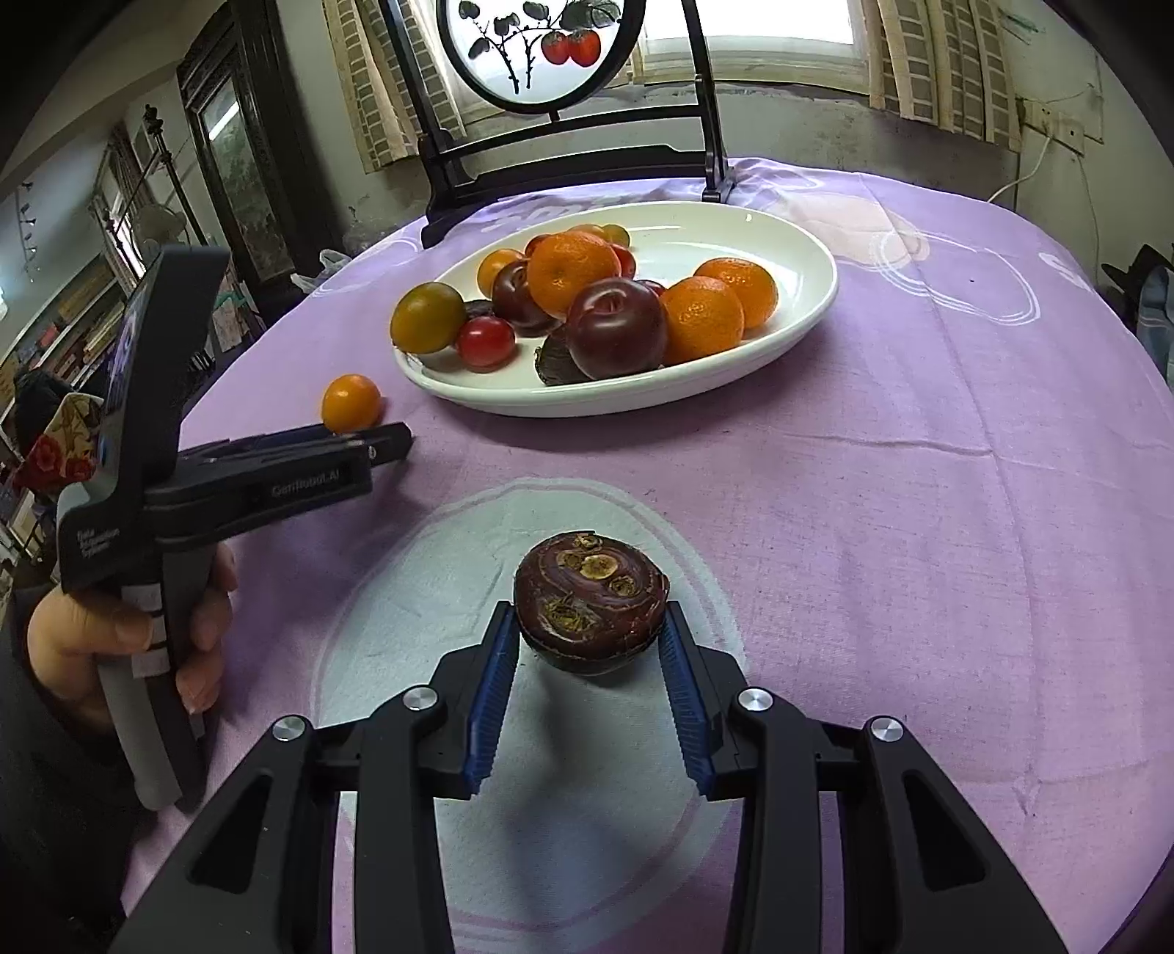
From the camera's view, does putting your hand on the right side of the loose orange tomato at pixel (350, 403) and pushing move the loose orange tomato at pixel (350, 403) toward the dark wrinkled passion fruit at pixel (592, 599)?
no
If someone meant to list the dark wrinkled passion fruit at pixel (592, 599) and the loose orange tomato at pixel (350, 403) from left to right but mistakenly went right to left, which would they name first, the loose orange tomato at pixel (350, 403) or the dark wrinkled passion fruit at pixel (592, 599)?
the dark wrinkled passion fruit
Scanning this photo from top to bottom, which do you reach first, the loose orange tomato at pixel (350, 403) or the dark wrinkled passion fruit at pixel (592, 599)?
the loose orange tomato
